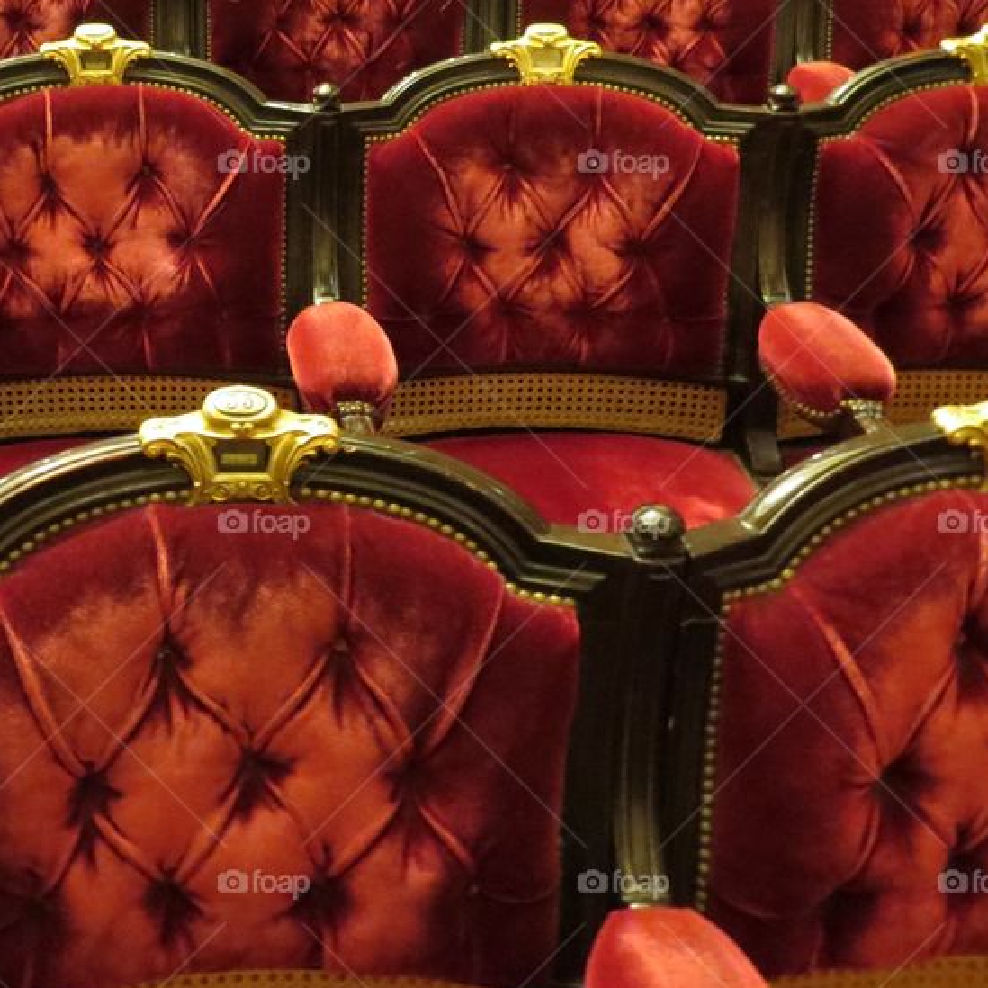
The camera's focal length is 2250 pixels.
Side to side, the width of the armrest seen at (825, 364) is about 0.11 m.
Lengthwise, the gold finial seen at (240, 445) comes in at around 0.15 m.
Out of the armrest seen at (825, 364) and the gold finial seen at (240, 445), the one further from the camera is the armrest.
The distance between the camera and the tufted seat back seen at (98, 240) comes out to 2.46 m.
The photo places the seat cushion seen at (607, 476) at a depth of 2.45 m.
